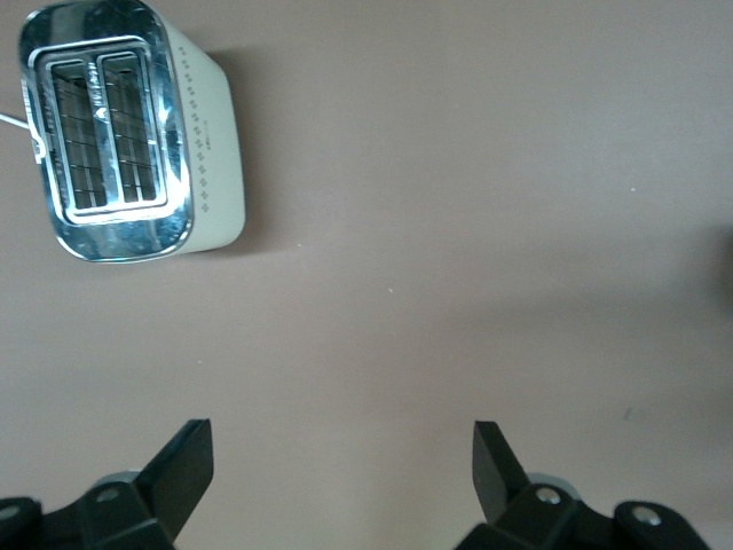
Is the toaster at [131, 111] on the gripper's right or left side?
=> left
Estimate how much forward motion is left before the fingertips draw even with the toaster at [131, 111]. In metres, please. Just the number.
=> 0.316
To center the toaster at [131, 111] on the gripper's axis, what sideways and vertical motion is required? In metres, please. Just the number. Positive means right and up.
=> [-0.240, 0.211]
